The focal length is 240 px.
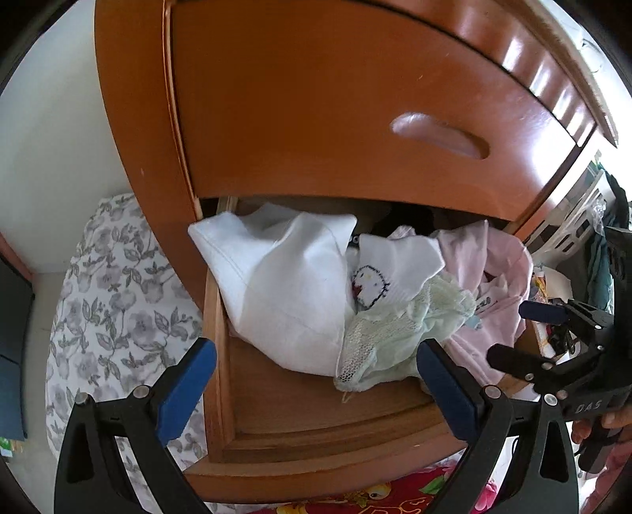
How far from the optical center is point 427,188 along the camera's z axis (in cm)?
18.6

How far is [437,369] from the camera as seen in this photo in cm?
8.6

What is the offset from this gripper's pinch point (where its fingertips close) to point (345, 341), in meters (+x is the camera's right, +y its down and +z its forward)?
(0.023, 0.018, 0.048)

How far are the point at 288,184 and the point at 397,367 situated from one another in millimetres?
172

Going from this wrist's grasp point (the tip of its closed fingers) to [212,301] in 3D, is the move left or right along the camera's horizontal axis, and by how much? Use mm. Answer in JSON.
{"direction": "left", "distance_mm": 74}

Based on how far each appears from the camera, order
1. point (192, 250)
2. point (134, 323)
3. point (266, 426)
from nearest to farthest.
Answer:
point (266, 426) < point (192, 250) < point (134, 323)

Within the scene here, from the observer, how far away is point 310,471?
99 millimetres

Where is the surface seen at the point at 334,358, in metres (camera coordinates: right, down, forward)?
(0.014, 0.065, 0.173)

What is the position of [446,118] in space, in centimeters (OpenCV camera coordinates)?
(9.2, -10.8, 12.6)

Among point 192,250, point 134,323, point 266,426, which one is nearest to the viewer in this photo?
point 266,426

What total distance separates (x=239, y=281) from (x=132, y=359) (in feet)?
1.087

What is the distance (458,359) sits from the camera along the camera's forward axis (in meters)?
0.189

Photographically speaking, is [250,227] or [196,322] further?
[196,322]

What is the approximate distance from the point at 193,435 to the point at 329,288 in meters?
0.326

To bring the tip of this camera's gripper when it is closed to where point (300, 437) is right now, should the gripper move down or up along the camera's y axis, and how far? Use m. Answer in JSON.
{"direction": "down", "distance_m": 0.096}

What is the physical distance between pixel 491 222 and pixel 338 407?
0.321 metres

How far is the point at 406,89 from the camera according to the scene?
109 millimetres

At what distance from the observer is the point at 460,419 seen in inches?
2.44

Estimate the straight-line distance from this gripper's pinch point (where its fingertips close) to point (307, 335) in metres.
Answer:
0.050

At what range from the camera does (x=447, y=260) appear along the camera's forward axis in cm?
23.5

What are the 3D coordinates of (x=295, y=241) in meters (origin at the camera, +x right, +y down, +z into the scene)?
(-0.016, -0.025, 0.200)

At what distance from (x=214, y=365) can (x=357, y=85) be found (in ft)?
0.558

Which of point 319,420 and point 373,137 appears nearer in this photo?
point 373,137

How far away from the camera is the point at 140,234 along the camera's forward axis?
44.5cm

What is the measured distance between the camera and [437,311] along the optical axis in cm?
19.8

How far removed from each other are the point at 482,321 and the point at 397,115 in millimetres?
228
